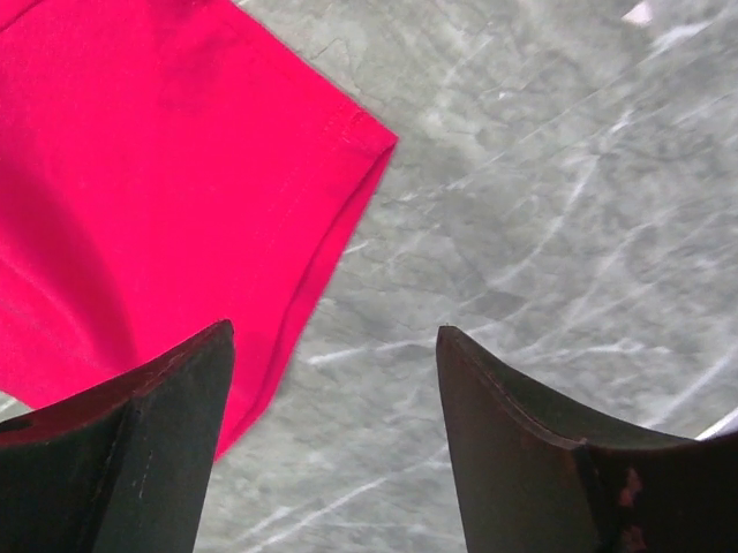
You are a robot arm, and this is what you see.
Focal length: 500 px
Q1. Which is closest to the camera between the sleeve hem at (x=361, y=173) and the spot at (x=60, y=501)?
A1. spot at (x=60, y=501)

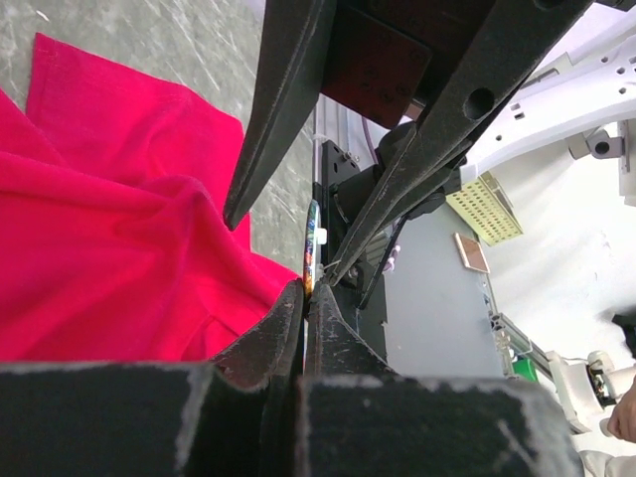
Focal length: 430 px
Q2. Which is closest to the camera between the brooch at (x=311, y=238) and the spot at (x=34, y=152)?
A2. brooch at (x=311, y=238)

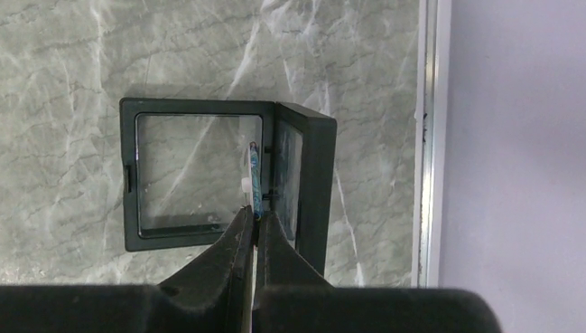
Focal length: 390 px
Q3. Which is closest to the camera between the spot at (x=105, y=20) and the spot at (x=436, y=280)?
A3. spot at (x=105, y=20)

